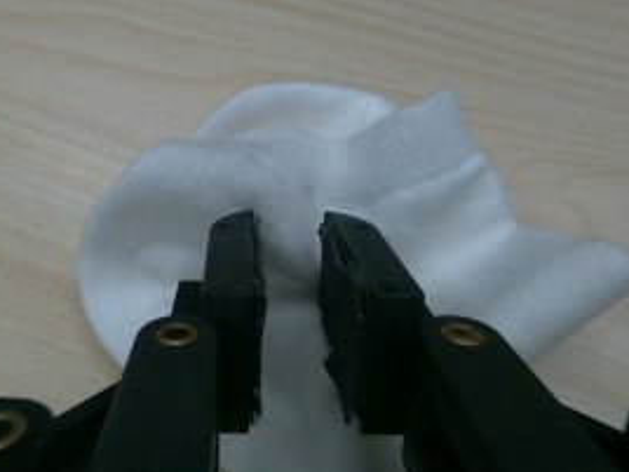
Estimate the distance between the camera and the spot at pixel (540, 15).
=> Approximately 16.8 centimetres.
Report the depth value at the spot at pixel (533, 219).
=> Approximately 13.6 centimetres.
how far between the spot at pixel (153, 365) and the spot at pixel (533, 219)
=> Approximately 10.7 centimetres.
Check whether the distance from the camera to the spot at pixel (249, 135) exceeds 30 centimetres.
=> No.
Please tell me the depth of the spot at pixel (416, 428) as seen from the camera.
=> Approximately 7.2 centimetres.
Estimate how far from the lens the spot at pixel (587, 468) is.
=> Approximately 5.1 centimetres.
